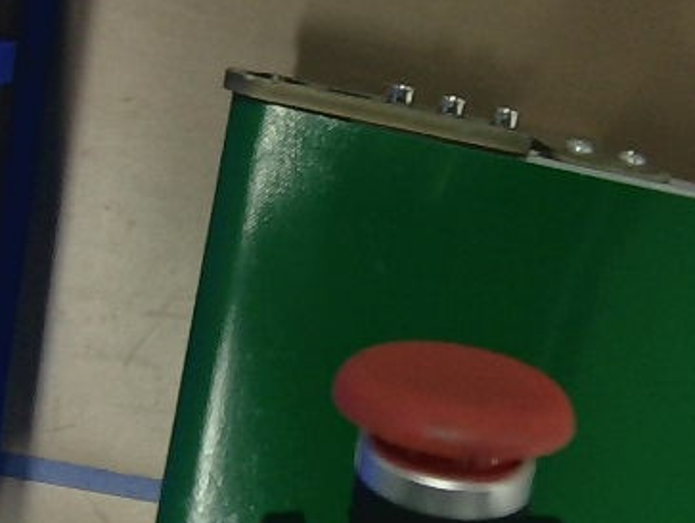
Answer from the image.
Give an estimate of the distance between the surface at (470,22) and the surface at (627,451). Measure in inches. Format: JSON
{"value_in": 5.6}
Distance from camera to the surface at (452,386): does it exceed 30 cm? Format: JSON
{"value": false}
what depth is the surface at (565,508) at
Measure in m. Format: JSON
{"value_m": 0.259}
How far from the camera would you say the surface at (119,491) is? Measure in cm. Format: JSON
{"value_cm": 33.8}
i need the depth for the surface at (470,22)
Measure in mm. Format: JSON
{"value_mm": 290}
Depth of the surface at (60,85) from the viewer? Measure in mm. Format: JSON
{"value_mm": 298}
